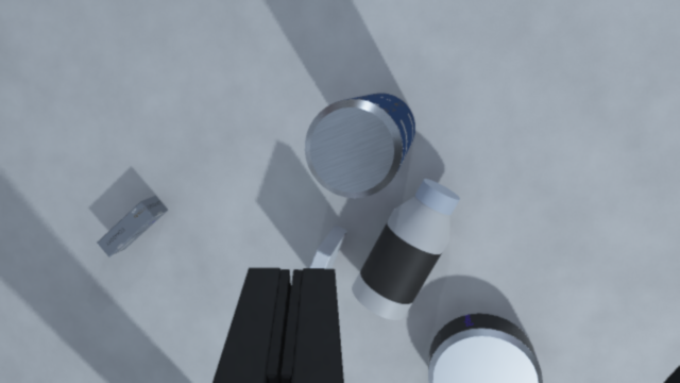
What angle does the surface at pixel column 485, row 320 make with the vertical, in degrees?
Approximately 0°
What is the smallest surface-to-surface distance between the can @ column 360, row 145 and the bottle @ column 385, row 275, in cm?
Approximately 2.3 centimetres
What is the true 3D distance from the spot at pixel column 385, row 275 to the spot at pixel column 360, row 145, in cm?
Approximately 13.8 centimetres
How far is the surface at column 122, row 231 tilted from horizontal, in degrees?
Approximately 0°
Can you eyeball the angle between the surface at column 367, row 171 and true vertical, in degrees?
Approximately 90°
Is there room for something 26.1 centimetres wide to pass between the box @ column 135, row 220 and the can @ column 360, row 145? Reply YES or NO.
NO
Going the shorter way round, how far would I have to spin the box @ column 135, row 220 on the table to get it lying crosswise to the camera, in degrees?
Approximately 40°
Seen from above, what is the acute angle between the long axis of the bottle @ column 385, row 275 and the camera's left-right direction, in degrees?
Approximately 64°
